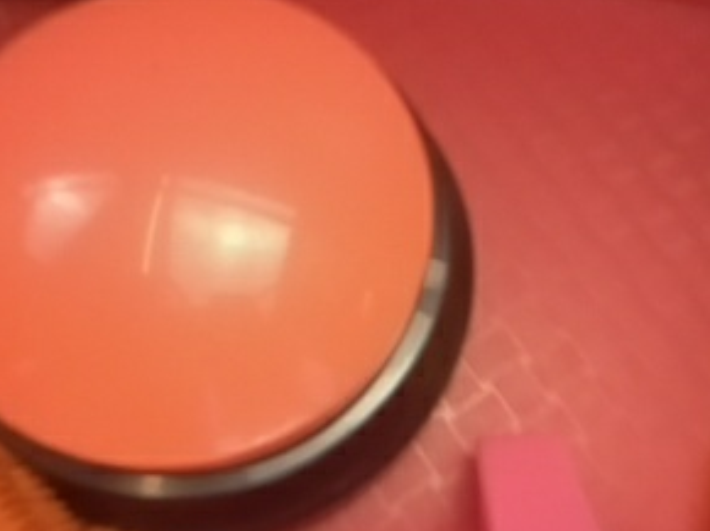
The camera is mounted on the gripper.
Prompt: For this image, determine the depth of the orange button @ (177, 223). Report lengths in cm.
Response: 10.7 centimeters

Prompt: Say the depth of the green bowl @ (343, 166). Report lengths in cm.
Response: can't see any green bowl

